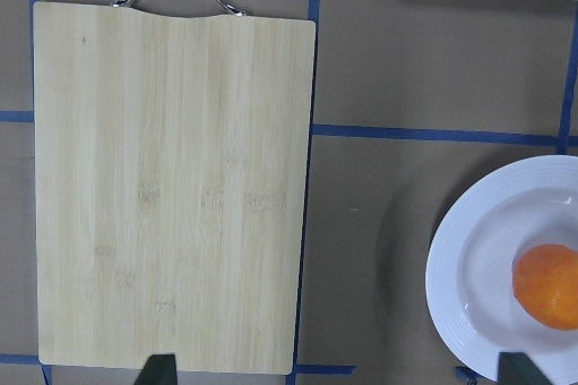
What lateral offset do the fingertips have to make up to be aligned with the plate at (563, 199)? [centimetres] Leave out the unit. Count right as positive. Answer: 23.5
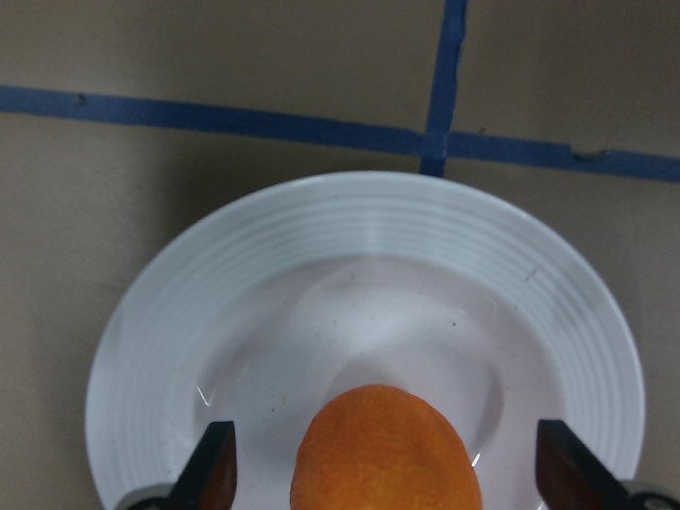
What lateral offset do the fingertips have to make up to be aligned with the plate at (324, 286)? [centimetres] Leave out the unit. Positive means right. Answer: -2.0
